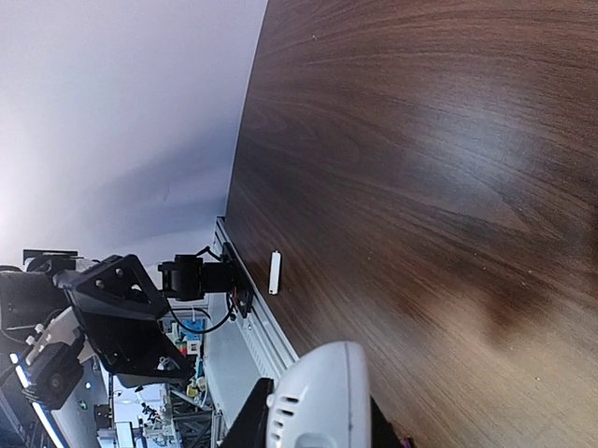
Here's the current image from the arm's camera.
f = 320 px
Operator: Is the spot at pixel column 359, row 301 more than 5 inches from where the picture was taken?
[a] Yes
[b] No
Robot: [a] Yes
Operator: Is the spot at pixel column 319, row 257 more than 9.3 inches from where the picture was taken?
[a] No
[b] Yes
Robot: [b] Yes
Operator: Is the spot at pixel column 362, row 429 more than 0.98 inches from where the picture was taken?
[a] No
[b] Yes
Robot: [b] Yes
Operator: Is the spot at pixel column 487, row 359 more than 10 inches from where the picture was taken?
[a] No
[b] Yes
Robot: [a] No
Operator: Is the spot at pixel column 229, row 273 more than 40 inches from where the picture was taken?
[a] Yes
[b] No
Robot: [b] No
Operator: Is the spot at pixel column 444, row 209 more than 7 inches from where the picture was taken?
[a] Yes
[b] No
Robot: [a] Yes
